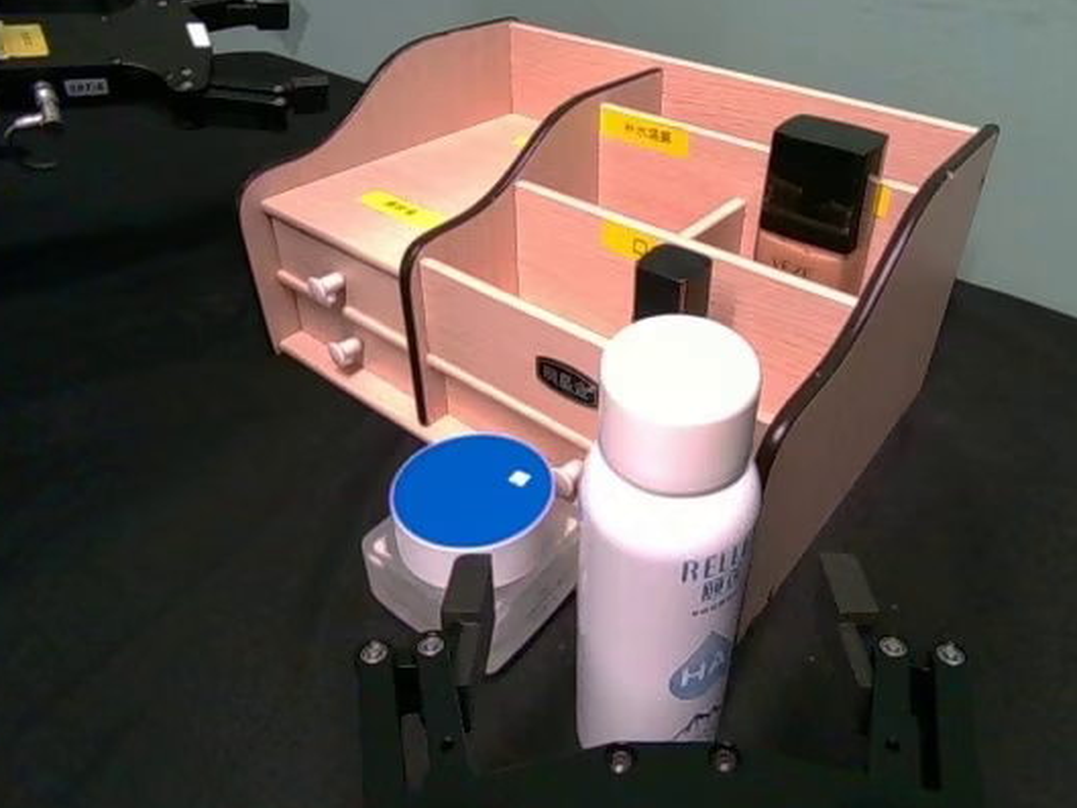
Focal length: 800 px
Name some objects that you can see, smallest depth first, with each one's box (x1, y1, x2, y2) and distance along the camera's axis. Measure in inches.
white bottle: [576, 315, 761, 747], 6.7 in
blue lid jar: [389, 434, 556, 586], 10.2 in
pink wooden organizer: [240, 20, 998, 627], 13.3 in

